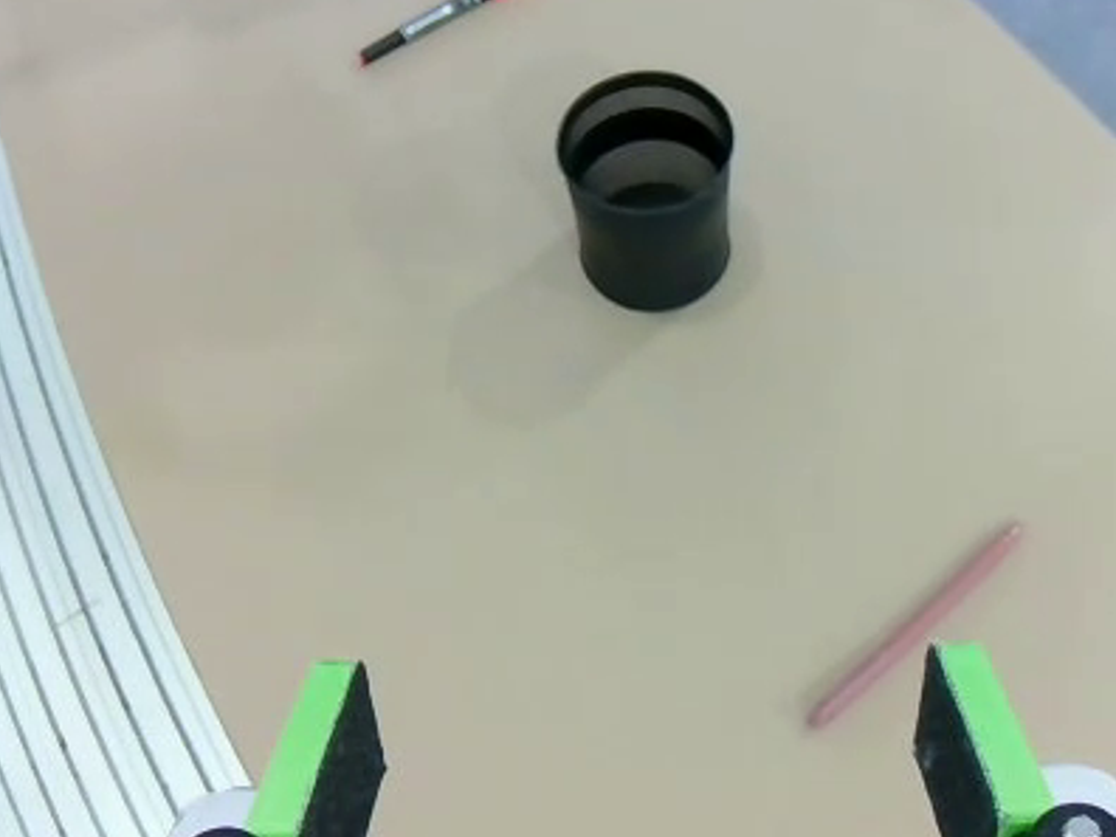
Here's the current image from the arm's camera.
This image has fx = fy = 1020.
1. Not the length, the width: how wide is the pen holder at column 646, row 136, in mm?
71
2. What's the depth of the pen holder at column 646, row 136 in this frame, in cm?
50.9
